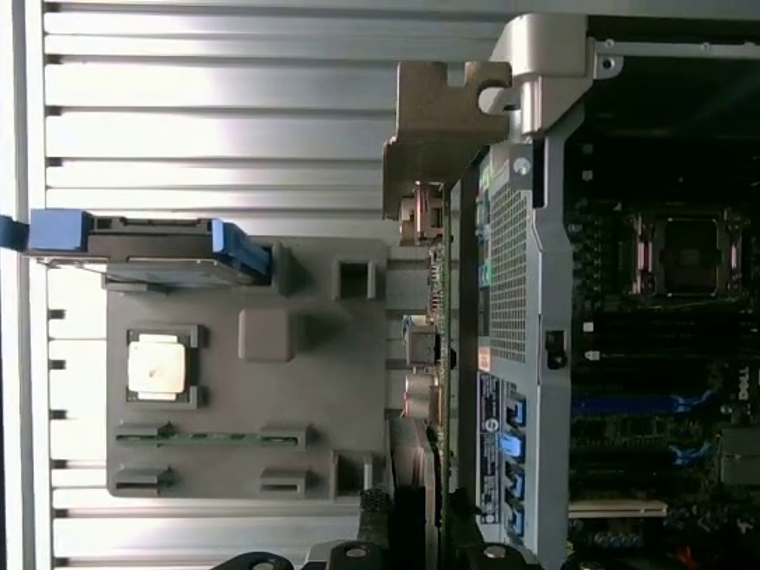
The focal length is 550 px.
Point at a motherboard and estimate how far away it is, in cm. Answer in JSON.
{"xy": [704, 241], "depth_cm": 42.9}
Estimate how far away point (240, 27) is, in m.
0.43
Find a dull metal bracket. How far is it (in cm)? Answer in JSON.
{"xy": [442, 129], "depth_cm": 11.1}
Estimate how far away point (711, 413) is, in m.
0.44
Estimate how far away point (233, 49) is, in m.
0.43
